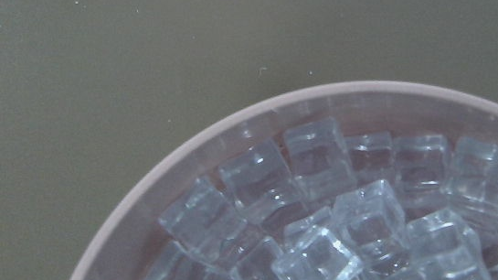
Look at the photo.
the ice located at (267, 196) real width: 2.4 cm
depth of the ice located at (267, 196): 16.5 cm
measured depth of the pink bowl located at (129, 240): 14.0 cm
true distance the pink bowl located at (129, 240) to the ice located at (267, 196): 5.1 cm
